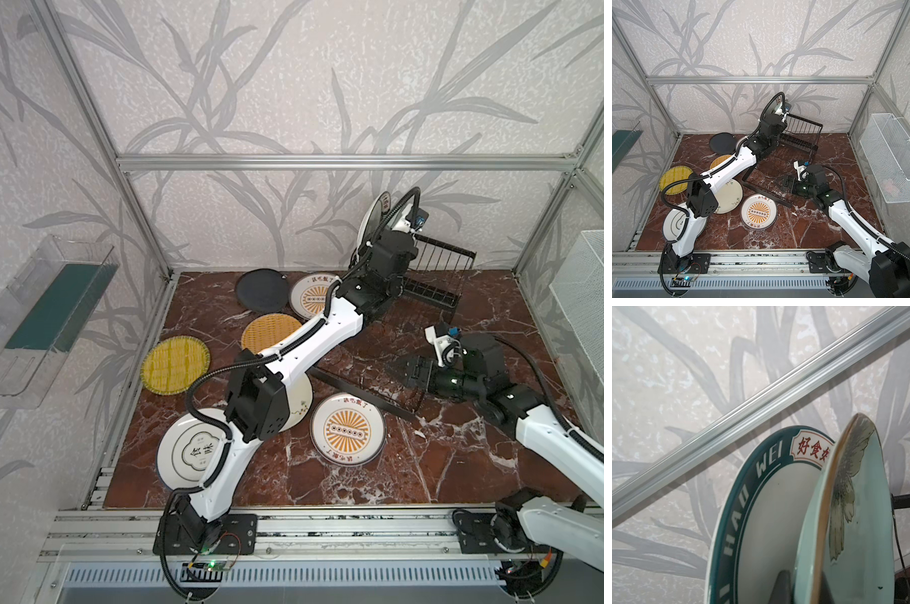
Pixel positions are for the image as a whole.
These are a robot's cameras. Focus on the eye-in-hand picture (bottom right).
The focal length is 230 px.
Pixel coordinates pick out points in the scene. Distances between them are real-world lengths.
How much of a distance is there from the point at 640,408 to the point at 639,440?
0.047 metres

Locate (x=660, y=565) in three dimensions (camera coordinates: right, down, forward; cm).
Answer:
(-18.0, 19.2, 48.0)

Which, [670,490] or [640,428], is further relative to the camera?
[670,490]

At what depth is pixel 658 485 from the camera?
35.2cm

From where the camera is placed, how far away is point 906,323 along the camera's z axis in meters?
0.235

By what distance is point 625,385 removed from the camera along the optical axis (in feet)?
1.117

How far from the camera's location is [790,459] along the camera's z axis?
0.151 meters

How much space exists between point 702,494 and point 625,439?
0.425 ft

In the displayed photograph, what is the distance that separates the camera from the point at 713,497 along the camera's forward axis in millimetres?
408

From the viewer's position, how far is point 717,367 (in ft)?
1.043

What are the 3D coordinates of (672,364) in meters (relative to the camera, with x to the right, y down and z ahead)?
(-0.108, -0.108, 0.322)

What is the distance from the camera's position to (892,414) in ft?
1.053

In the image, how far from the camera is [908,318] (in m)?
0.233

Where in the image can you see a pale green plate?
(859, 533)

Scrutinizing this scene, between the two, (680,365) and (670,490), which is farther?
(670,490)

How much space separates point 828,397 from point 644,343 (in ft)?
0.786

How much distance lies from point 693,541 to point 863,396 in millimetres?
373

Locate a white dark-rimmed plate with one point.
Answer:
(763,533)

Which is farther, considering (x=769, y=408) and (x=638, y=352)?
(x=638, y=352)
